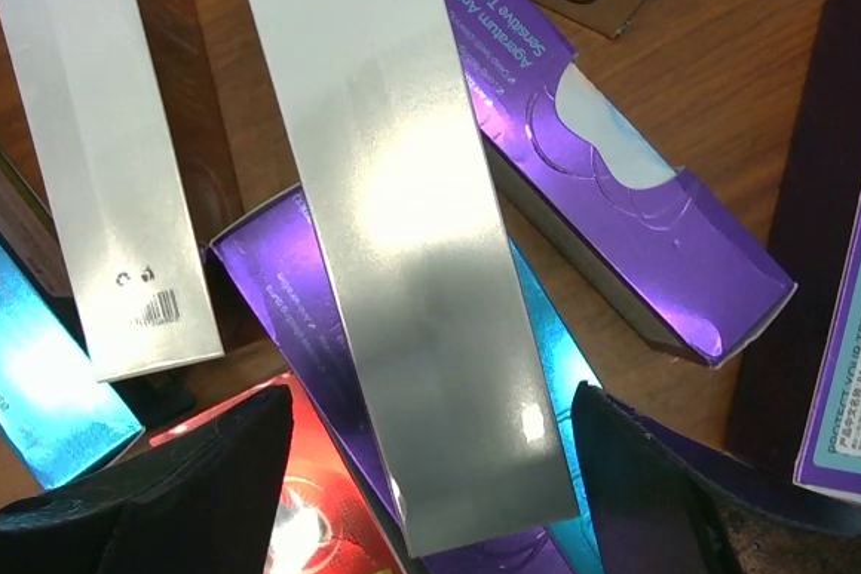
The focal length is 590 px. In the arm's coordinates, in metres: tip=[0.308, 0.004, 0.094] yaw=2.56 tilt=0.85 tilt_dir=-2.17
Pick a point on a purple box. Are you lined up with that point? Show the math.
Purple box: pixel (637, 223)
Where the gripper would land if it went straight down: (430, 398)
Error right in the picture ≈ 0.065 m
Error up in the picture ≈ 0.050 m
Picture right, in the arm's axes = (cos(yaw), sin(yaw)) = (cos(2.56), sin(2.56)) = (-0.836, 0.549)
Picture up, in the arm's axes = (-sin(yaw), cos(yaw)) = (-0.549, -0.836)
Move = error right · picture right + error up · picture up = 0.065 · (-0.836, 0.549) + 0.050 · (-0.549, -0.836) = (-0.082, -0.006) m
Target = tip + move = (0.308, 0.004) + (-0.082, -0.006) = (0.226, -0.002) m
Length of the move = √((-0.082)² + (-0.006)²) = 0.082 m
Lined up (within 0.02 m)? 0.082 ≥ 0.02, so no
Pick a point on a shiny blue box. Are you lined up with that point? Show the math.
Shiny blue box: pixel (17, 359)
Where the gripper would land if it went straight down: (430, 398)
Error right in the picture ≈ -0.129 m
Error up in the picture ≈ 0.007 m
Picture right, in the arm's axes = (cos(yaw), sin(yaw)) = (cos(2.56), sin(2.56)) = (-0.836, 0.549)
Picture up, in the arm's axes = (-sin(yaw), cos(yaw)) = (-0.549, -0.836)
Move = error right · picture right + error up · picture up = -0.129 · (-0.836, 0.549) + 0.007 · (-0.549, -0.836) = (0.104, -0.077) m
Target = tip + move = (0.308, 0.004) + (0.104, -0.077) = (0.412, -0.073) m
Length of the move = √(0.104² + (-0.077)²) = 0.129 m
Lined up (within 0.02 m)? 0.129 ≥ 0.02, so no
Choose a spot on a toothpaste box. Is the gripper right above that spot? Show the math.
Toothpaste box: pixel (815, 411)
Where the gripper would land if it went straight down: (430, 398)
Error right in the picture ≈ 0.132 m
Error up in the picture ≈ -0.012 m
Picture right, in the arm's axes = (cos(yaw), sin(yaw)) = (cos(2.56), sin(2.56)) = (-0.836, 0.549)
Picture up, in the arm's axes = (-sin(yaw), cos(yaw)) = (-0.549, -0.836)
Move = error right · picture right + error up · picture up = 0.132 · (-0.836, 0.549) + (-0.012) · (-0.549, -0.836) = (-0.104, 0.083) m
Target = tip + move = (0.308, 0.004) + (-0.104, 0.083) = (0.204, 0.087) m
Length of the move = √((-0.104)² + 0.083²) = 0.133 m
Lined up (within 0.02 m)? 0.133 ≥ 0.02, so no
